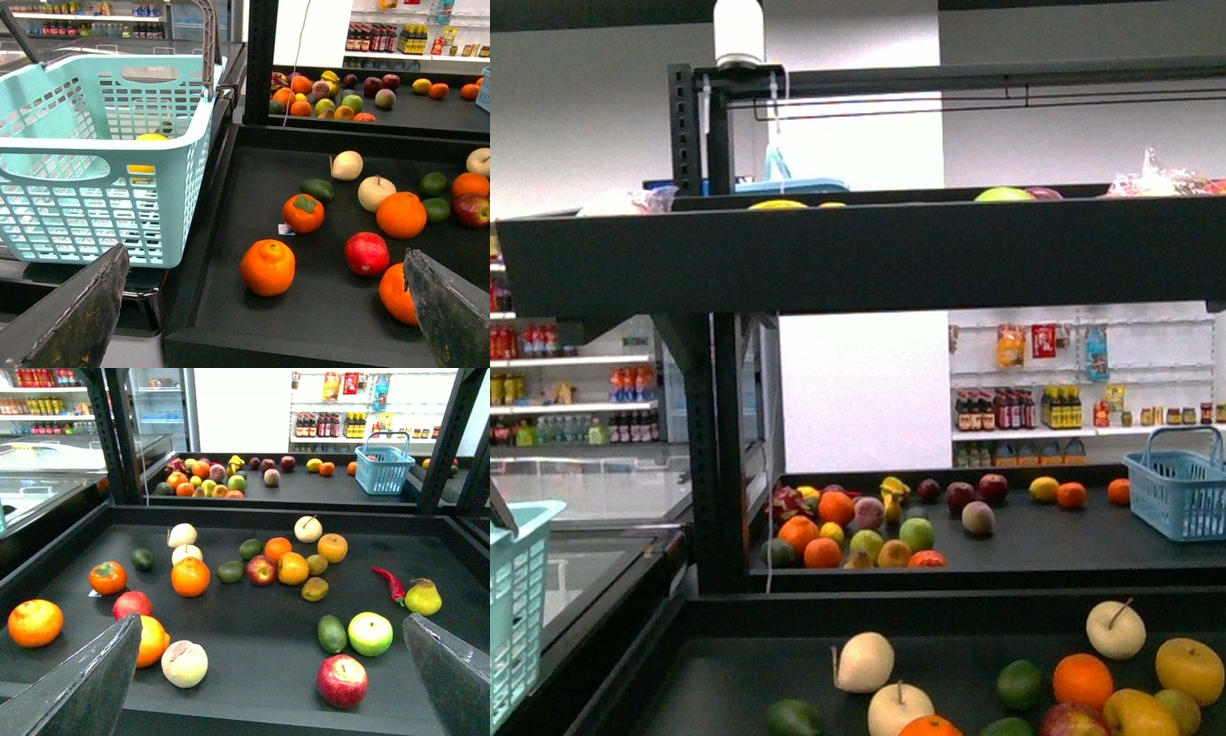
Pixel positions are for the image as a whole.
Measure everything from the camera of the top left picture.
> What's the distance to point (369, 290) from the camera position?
58.5 centimetres.
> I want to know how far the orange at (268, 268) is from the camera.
53.4 centimetres.
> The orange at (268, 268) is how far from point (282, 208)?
26.0 centimetres.
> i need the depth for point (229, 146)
79.4 centimetres.
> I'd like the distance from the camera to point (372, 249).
60.1 centimetres.
